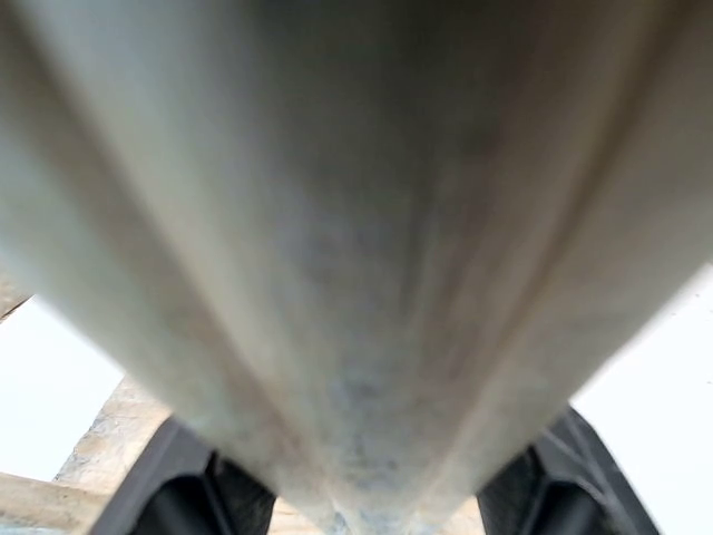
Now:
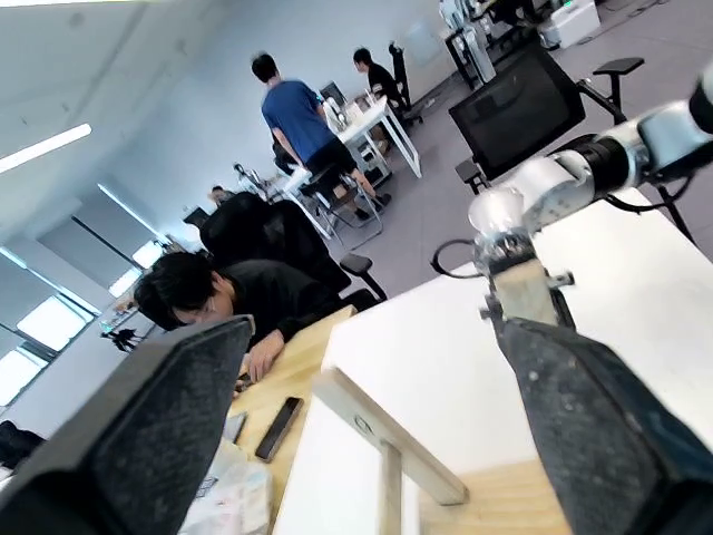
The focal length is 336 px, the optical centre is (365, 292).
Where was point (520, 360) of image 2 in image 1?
on the gripper
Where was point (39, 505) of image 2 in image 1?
on the gripper
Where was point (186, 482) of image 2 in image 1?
on the gripper
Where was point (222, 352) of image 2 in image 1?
on the gripper
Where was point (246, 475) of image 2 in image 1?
out of view
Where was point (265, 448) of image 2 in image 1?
out of view
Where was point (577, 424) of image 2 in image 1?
on the gripper
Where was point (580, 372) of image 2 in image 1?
on the gripper
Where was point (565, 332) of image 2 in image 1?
on the gripper
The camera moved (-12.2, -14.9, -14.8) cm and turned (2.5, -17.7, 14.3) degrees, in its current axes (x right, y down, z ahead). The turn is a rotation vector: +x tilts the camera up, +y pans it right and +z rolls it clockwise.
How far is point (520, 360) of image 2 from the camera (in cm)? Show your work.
Same point in image 1: it moves with the camera, so can't triangulate
Depth by eye ≈ 8.4 cm
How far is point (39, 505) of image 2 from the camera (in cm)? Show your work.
Same point in image 1: it moves with the camera, so can't triangulate
Depth by eye ≈ 4.3 cm
